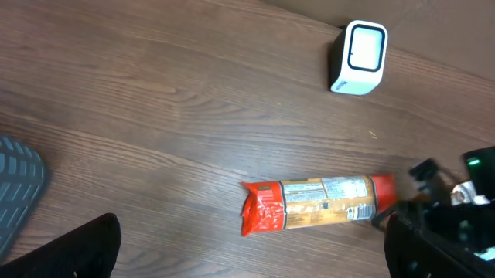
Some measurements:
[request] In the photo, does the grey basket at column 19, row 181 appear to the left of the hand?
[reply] Yes
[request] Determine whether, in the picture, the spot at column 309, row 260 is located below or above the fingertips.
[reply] Below
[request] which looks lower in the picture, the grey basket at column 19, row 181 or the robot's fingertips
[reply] The robot's fingertips
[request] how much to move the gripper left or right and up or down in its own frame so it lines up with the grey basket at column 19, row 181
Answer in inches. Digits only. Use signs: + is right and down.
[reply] -11.6, 4.6
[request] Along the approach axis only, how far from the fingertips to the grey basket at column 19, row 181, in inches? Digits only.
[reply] 7.6
